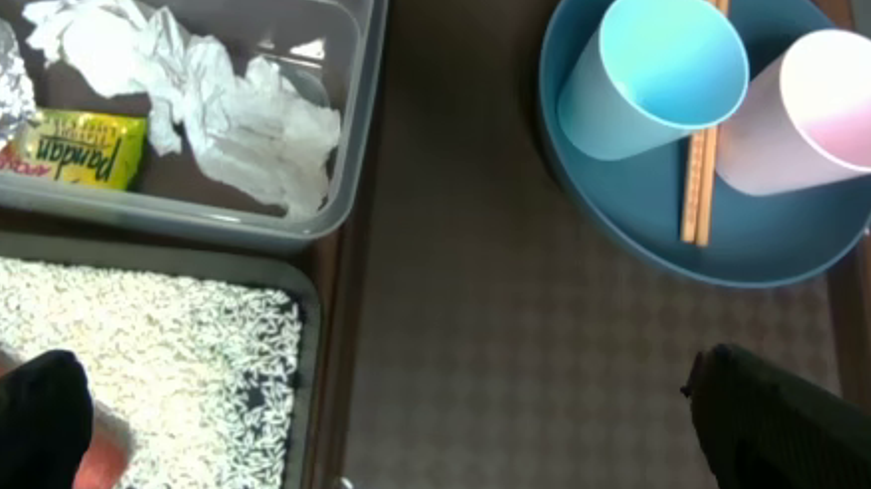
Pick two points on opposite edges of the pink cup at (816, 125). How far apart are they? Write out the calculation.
Physical span ≈ 7.2 cm
Edge pixels: (799, 41), (828, 181)
Span in pixels = √((828 − 799)² + (181 − 41)²) = 143 px
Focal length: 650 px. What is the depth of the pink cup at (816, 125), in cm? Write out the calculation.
Distance from the camera = focal length × physical span / span in pixels = 650 × 7.2 / 143 = 32.7 cm
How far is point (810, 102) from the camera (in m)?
0.36
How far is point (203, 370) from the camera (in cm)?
31.5
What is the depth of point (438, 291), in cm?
34.5
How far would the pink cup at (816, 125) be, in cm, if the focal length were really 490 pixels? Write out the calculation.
Distance from the camera = focal length × physical span / span in pixels = 490 × 7.2 / 143 = 24.7 cm
